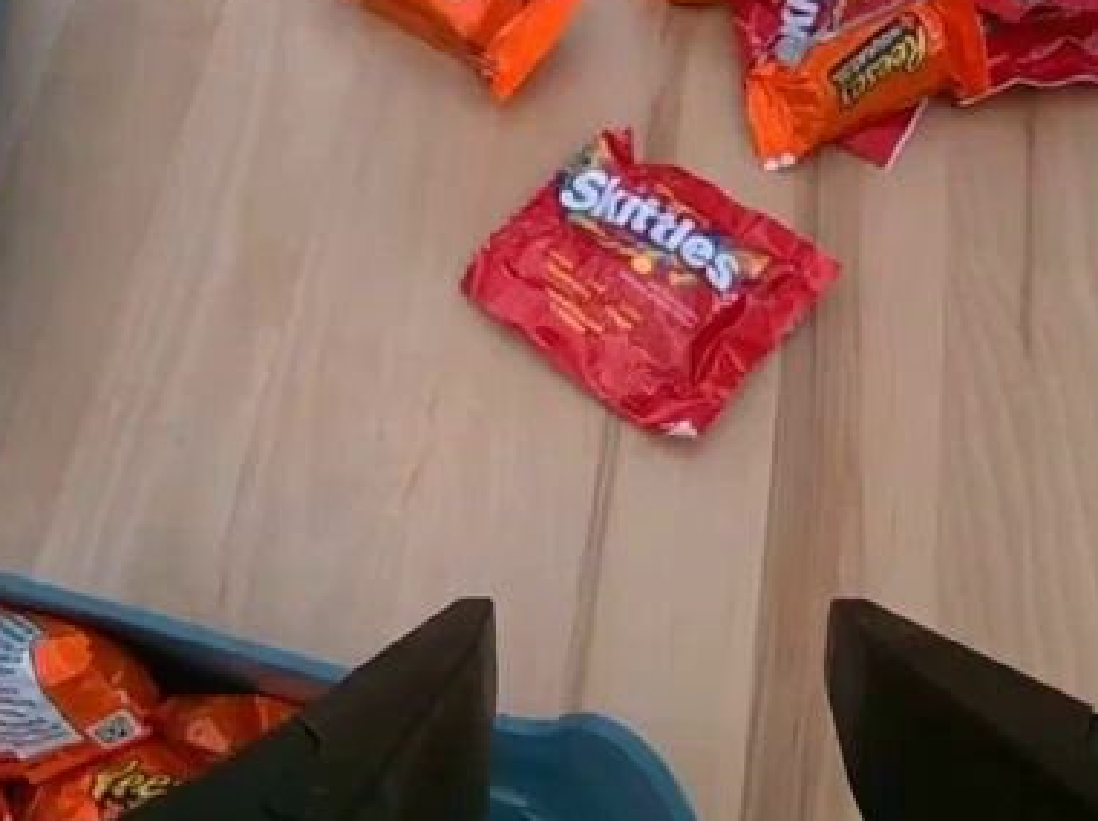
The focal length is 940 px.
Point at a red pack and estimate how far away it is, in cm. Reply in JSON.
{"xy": [644, 275], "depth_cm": 26.3}
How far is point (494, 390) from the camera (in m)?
0.26
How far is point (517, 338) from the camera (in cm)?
26.7
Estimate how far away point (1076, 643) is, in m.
0.25
